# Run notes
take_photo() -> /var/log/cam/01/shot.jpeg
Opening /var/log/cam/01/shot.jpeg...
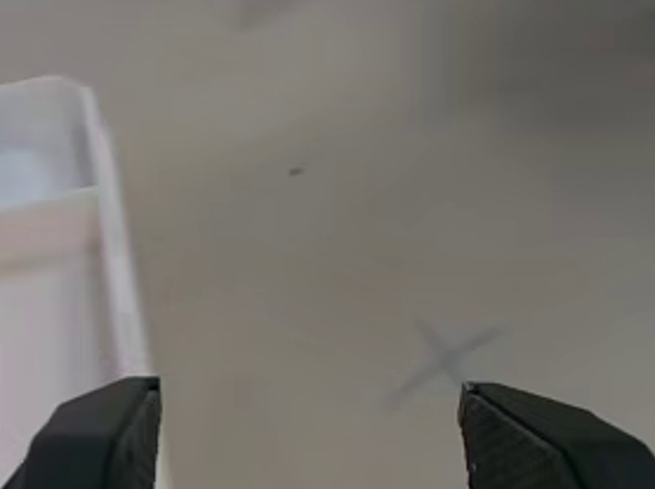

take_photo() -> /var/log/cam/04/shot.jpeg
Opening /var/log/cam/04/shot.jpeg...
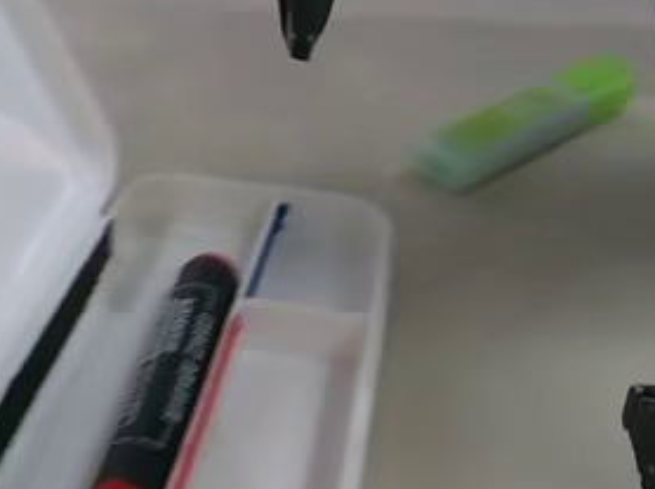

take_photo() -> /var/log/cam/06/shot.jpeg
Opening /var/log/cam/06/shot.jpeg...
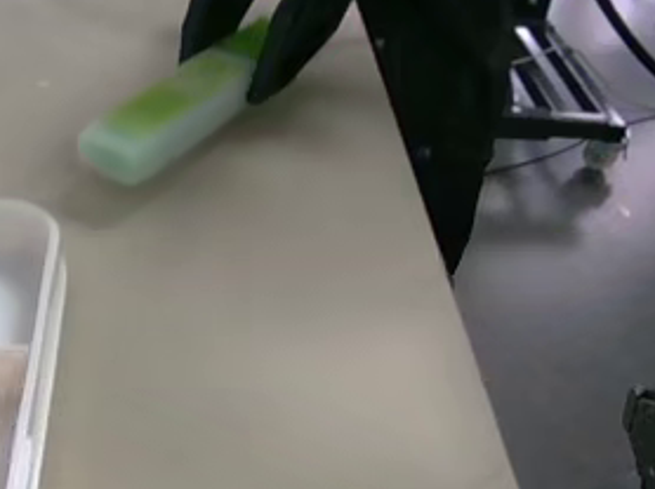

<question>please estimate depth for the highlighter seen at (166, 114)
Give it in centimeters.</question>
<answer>~33 centimeters</answer>
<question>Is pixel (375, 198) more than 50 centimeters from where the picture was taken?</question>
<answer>no</answer>
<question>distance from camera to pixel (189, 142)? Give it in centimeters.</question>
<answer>~33 centimeters</answer>
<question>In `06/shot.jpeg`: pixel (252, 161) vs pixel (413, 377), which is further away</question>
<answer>pixel (252, 161)</answer>
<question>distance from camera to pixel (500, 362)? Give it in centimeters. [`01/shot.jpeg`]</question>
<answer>~20 centimeters</answer>
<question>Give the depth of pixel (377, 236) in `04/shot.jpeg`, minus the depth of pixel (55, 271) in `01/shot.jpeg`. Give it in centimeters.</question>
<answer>9 centimeters</answer>
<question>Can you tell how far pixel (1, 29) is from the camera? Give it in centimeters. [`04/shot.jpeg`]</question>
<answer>~27 centimeters</answer>
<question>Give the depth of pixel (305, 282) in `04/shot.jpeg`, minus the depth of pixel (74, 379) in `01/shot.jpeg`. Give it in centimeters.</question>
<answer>9 centimeters</answer>
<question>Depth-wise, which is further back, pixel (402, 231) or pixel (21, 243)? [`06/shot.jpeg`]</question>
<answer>pixel (402, 231)</answer>
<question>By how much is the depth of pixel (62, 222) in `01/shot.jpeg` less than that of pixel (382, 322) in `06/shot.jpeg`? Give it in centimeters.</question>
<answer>6 centimeters</answer>
